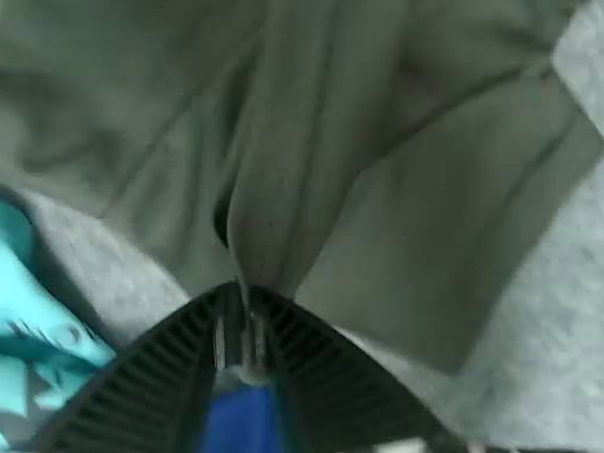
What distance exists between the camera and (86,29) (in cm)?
17.2

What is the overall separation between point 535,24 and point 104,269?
0.187 meters

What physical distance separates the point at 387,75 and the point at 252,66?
0.046 m

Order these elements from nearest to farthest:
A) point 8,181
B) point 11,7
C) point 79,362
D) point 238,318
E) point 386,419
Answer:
point 386,419 → point 238,318 → point 11,7 → point 8,181 → point 79,362

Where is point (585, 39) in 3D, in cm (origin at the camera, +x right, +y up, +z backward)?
(10.0, 6.6, -19.1)

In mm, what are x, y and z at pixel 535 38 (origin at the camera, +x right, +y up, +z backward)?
(80, 65, -185)

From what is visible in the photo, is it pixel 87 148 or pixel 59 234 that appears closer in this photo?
pixel 87 148

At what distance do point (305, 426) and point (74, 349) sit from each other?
0.526 ft

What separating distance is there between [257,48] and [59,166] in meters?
0.080

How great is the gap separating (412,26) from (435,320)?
0.122 meters

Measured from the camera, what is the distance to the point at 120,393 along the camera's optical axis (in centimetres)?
9.2

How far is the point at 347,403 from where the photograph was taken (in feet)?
0.301

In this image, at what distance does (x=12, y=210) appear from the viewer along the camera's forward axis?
0.200m

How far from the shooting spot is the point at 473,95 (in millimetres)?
187

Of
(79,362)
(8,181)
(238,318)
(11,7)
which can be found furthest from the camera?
(79,362)

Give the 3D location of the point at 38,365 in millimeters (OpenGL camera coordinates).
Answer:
(-107, -56, -212)

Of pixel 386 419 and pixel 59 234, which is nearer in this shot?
pixel 386 419

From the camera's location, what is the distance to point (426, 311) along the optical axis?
230 mm

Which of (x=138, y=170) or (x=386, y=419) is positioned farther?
(x=138, y=170)

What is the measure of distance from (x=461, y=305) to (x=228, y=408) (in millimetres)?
108

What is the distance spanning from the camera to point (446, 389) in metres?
0.246

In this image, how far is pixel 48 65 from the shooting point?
17.5 cm

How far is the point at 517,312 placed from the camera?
0.233m
